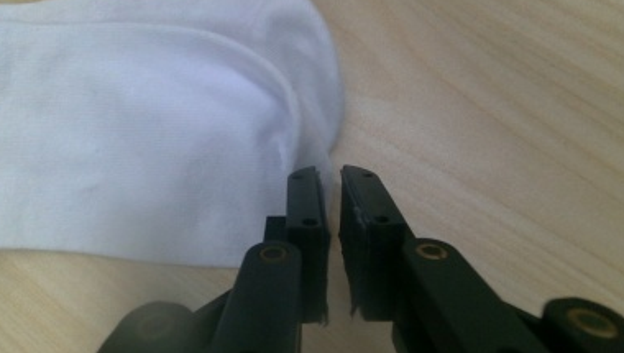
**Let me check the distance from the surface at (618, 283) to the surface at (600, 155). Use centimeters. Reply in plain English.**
A straight line from the surface at (618, 283) to the surface at (600, 155) would be 4.3 centimeters long.

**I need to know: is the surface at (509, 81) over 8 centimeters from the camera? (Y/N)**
Y.

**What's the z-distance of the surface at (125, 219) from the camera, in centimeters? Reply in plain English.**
The surface at (125, 219) appears at a camera distance of 13.0 centimeters.

